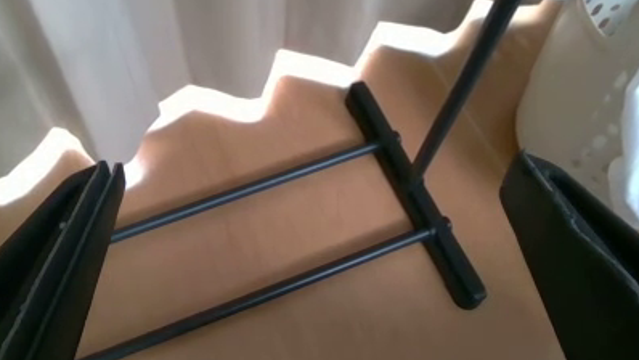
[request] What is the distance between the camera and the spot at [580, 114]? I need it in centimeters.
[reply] Around 72.9 centimetres.
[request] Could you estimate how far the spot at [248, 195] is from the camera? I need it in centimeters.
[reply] Around 82.6 centimetres.
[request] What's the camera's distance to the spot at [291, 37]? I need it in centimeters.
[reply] Around 89.4 centimetres.
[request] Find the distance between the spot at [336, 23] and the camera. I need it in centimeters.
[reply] Around 84.5 centimetres.
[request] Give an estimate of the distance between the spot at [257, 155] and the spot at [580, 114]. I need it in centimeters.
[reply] Around 46.7 centimetres.
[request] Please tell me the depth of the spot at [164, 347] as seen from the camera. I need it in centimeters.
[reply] Around 70.5 centimetres.
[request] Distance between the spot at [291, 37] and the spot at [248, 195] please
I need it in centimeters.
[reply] Around 27.8 centimetres.
